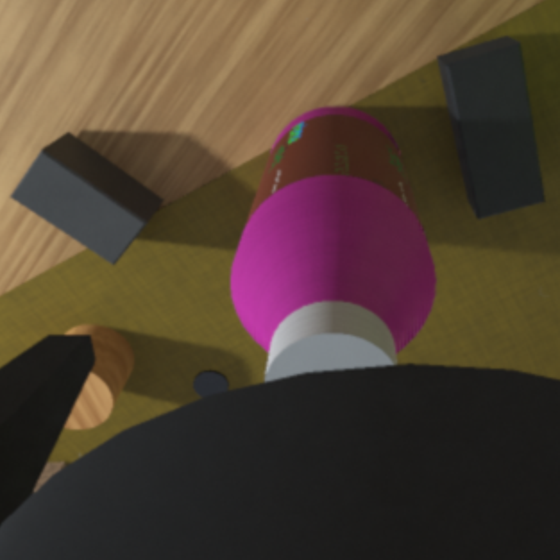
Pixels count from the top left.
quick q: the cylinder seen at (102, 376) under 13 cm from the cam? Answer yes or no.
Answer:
No.
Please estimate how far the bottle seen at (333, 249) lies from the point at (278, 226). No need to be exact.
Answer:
My estimate is 2 cm.
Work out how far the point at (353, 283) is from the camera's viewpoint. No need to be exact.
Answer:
Maybe 14 cm.
